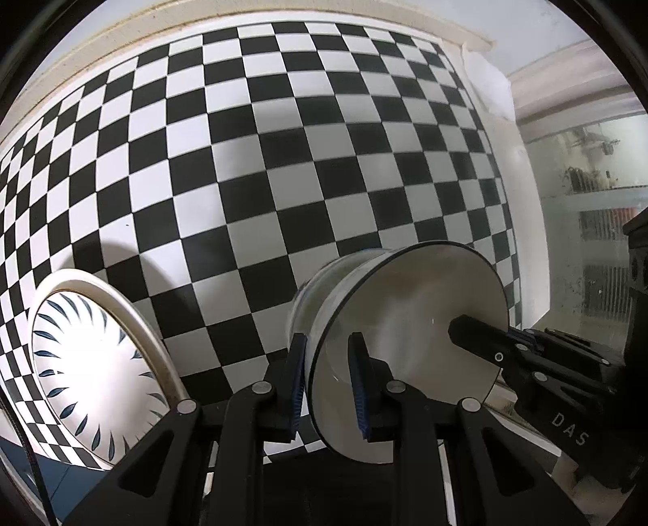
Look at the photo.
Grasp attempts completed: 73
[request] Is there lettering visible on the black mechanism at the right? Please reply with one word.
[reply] Yes
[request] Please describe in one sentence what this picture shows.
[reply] A wide-angle view shows black gripper jaws near pale, round dishware on a checkered surface, with a patterned dish to the left.
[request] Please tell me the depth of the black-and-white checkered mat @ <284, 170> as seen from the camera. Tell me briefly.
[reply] That's 20.2cm.
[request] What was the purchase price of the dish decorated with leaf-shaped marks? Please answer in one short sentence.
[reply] The photograph does not reveal its price.
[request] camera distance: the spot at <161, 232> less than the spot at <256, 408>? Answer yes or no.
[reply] no
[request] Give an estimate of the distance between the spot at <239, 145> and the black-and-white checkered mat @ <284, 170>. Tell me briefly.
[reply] Roughly 4.9cm.
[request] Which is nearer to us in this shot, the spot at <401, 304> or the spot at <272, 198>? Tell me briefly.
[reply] The spot at <401, 304>, by the look of it.
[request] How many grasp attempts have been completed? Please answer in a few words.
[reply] 73 grasp attempts
